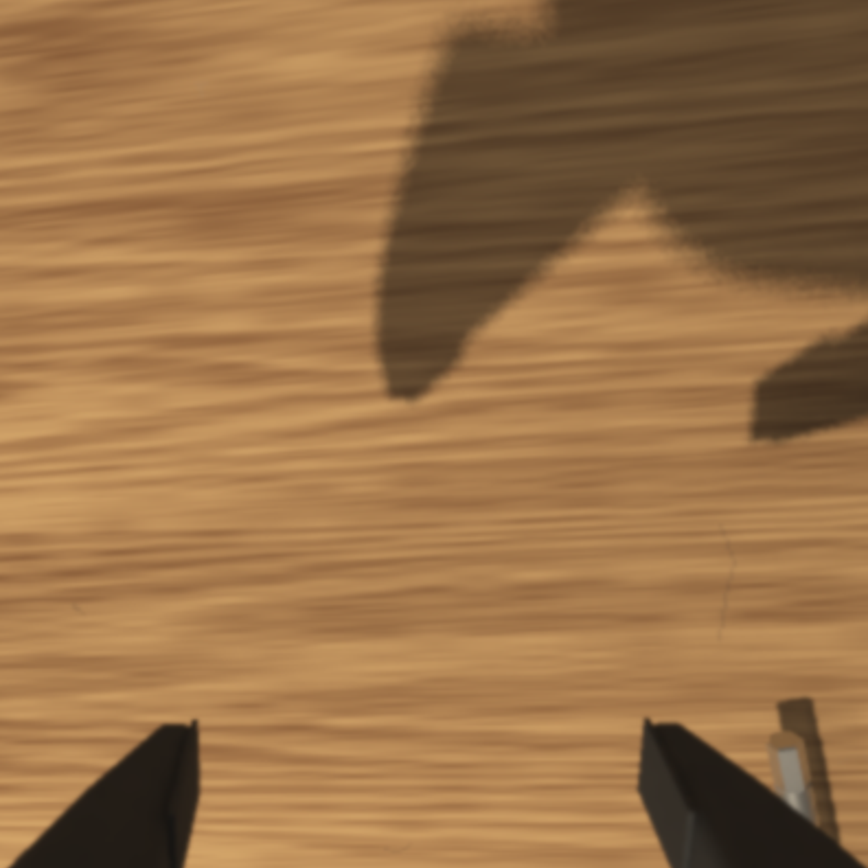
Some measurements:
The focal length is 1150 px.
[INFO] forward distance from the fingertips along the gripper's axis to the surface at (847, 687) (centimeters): 7
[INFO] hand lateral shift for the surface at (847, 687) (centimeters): right: 9
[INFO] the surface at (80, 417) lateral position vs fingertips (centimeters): left: 6
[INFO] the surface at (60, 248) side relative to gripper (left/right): left
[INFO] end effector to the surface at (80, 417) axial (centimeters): 9
